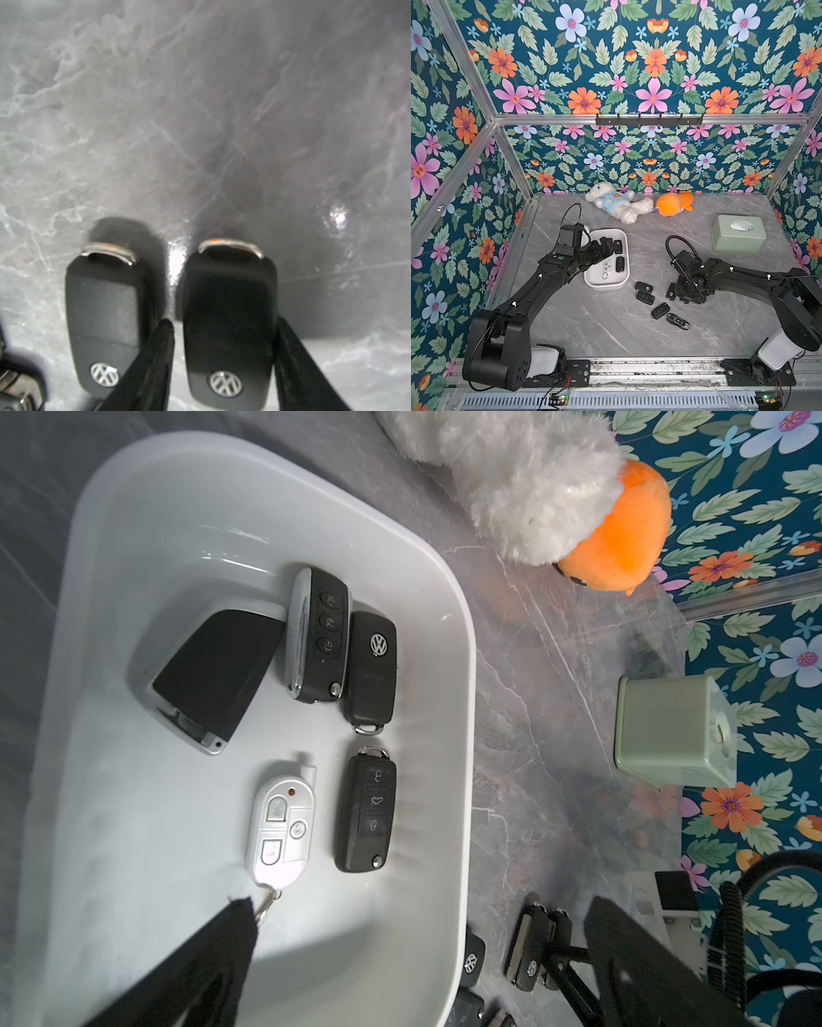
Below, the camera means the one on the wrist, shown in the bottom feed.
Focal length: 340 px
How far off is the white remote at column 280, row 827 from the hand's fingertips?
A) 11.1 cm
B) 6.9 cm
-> A)
